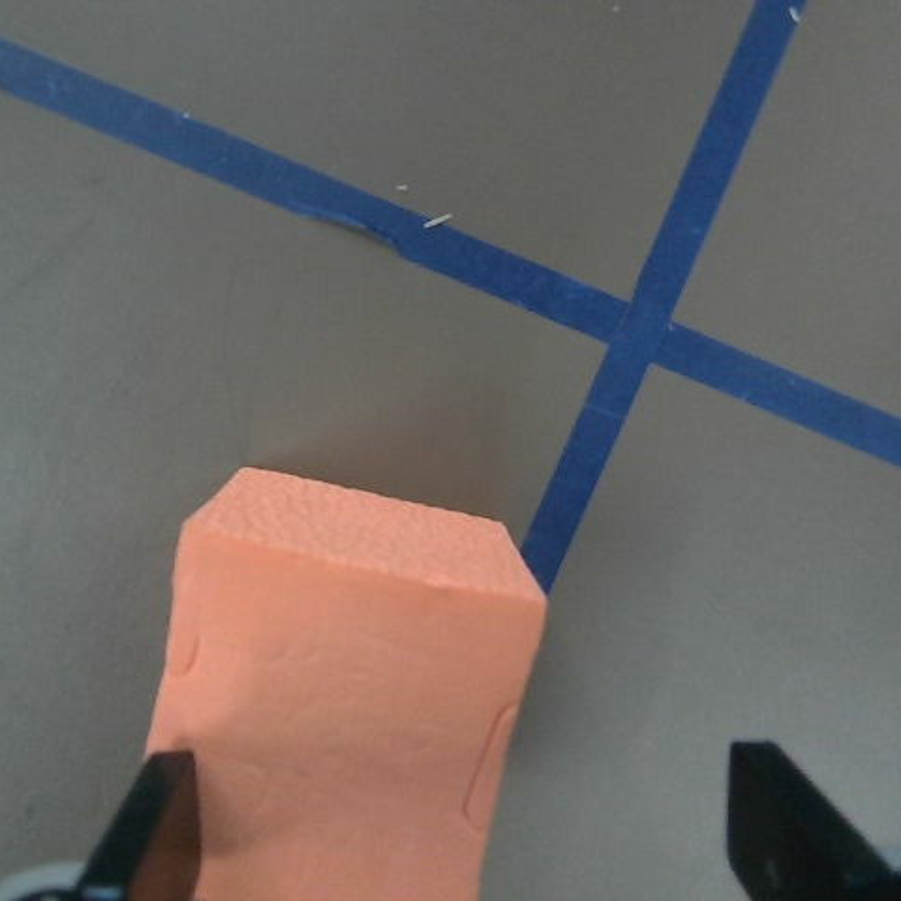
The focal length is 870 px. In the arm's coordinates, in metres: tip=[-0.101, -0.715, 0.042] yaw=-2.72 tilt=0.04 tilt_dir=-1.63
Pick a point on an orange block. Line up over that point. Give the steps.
Orange block: at (353, 642)
Going straight down, the gripper lands at: (457, 767)
Error right in the image ≈ -0.018 m
Error up in the image ≈ 0.030 m
Image right, in the arm's axes = (cos(yaw), sin(yaw)) = (cos(-2.72), sin(-2.72)) = (-0.912, -0.409)
Image up, in the arm's axes = (-sin(yaw), cos(yaw)) = (0.409, -0.912)
Move = error right × image right + error up × image up = -0.018 × (-0.912, -0.409) + 0.030 × (0.409, -0.912) = (0.029, -0.020) m
Goal = tip + move = (-0.101, -0.715) + (0.029, -0.020) = (-0.072, -0.735) m
Distance to move = √(0.029² + (-0.020)²) = 0.035 m
Lined up before moving (within 0.02 m)? 0.035 ≥ 0.02, so no
